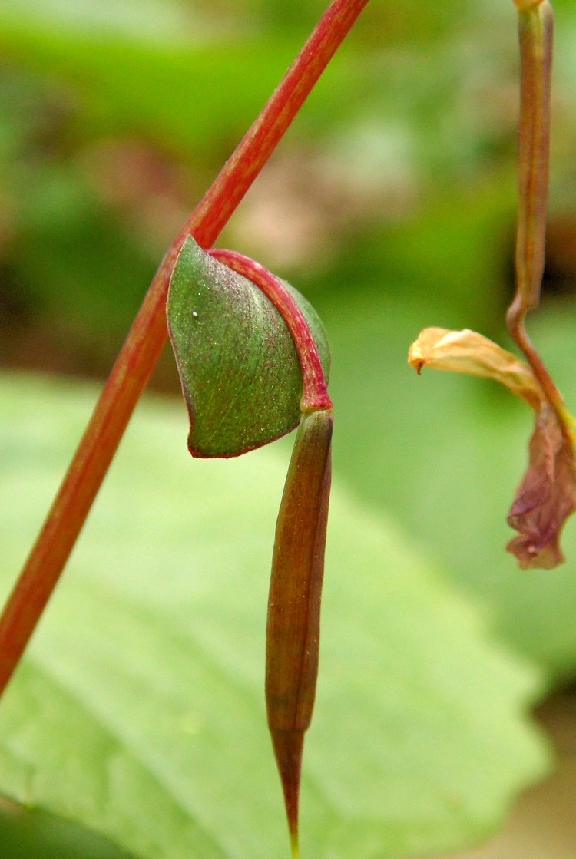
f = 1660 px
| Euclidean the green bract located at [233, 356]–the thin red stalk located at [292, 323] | 0.3 centimeters |
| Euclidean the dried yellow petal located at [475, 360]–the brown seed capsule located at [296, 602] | 1.8 centimeters |
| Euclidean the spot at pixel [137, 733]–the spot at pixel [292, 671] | 3.9 centimeters |
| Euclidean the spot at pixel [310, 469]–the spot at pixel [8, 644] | 2.2 centimeters |
